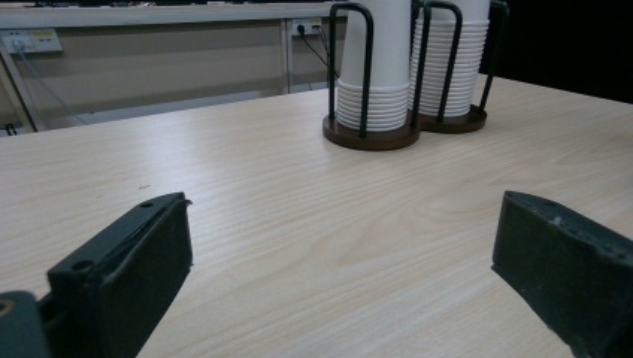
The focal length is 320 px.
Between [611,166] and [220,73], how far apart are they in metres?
1.491

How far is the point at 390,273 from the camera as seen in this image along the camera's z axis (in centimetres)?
17.7

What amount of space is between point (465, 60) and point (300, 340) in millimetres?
321

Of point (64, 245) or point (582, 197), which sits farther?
point (582, 197)

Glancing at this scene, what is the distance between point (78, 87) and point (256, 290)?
1574mm

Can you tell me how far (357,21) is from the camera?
0.289 metres

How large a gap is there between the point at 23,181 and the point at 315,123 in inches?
11.09

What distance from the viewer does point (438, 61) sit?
341 mm

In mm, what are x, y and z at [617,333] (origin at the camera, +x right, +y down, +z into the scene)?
(54, 28, 58)

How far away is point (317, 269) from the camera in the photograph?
0.590 feet

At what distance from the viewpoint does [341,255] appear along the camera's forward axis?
190mm

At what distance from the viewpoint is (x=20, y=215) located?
0.225 m

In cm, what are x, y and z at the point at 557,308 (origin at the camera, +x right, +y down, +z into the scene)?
(5.3, 2.8, 6.9)

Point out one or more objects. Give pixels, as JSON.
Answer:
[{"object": "dark wire cup holder", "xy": [369, 137]}]

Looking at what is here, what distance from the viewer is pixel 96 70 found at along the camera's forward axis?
1332 millimetres

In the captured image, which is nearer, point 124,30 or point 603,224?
point 603,224

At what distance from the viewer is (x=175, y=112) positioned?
423 millimetres

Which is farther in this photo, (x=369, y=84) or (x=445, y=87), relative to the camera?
(x=445, y=87)
